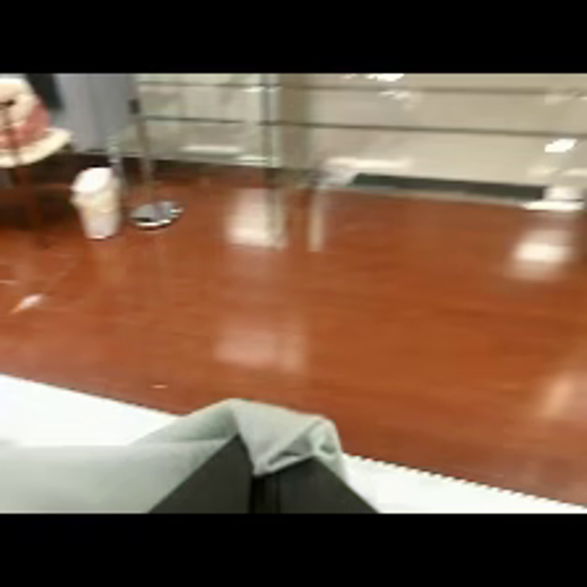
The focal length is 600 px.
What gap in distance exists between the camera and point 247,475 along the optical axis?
0.161 metres

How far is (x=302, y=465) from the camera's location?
162mm

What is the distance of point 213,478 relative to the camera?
0.494ft
